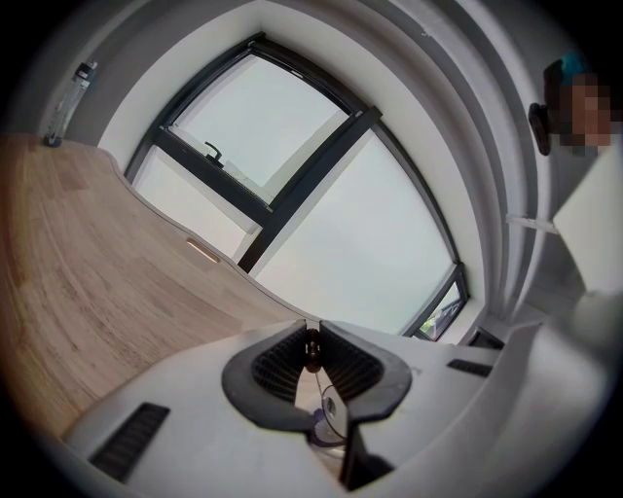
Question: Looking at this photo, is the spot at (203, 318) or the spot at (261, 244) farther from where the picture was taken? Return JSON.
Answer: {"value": "spot at (261, 244)"}

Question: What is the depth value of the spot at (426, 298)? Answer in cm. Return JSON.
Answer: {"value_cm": 126.6}

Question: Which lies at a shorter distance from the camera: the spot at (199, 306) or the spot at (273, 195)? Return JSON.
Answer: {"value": "spot at (199, 306)"}

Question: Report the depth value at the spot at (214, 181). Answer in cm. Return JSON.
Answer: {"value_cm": 62.6}

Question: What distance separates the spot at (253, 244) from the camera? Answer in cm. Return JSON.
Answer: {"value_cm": 69.8}

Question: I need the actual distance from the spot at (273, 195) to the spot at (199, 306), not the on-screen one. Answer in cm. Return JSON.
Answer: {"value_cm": 64.3}

